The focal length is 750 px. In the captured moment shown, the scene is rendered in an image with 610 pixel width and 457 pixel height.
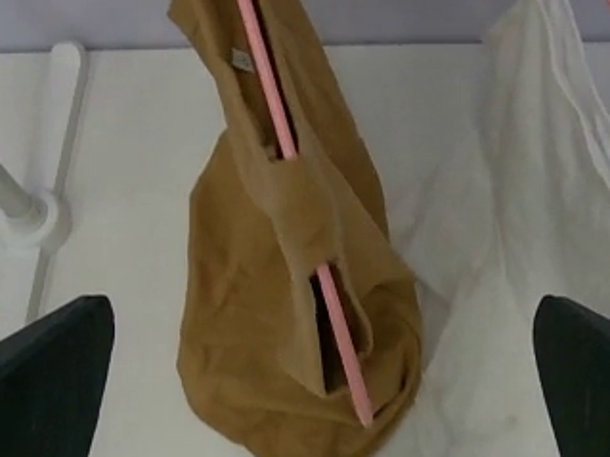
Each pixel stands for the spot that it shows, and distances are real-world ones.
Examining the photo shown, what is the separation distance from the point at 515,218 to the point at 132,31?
40.4 cm

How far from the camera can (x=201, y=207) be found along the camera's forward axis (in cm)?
65.4

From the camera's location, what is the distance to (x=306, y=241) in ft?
0.889

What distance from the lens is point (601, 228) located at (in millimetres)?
408

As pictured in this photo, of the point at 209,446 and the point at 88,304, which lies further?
the point at 209,446

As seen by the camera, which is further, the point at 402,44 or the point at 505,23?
the point at 402,44

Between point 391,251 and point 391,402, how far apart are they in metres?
0.123

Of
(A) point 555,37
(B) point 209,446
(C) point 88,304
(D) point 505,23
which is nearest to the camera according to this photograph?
(C) point 88,304

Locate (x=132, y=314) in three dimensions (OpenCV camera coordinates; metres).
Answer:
(-0.142, 0.071, 0.626)

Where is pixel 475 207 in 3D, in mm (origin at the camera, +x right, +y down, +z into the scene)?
(142, -18, 620)

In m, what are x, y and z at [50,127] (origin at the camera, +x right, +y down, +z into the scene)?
(-0.232, -0.093, 0.690)

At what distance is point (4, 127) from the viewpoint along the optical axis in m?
0.721

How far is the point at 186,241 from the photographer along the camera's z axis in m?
0.649

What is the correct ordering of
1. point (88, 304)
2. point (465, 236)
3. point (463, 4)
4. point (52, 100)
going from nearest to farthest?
point (88, 304) < point (465, 236) < point (463, 4) < point (52, 100)

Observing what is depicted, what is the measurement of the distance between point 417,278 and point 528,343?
0.327ft

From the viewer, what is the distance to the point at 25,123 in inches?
28.36

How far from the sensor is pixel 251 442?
569 millimetres

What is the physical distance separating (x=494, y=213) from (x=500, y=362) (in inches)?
4.84

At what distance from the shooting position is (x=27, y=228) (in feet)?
2.083

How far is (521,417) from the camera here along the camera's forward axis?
555mm

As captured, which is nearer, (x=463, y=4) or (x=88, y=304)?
(x=88, y=304)

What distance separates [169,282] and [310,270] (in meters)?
0.376

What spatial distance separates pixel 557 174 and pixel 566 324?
34.4 cm
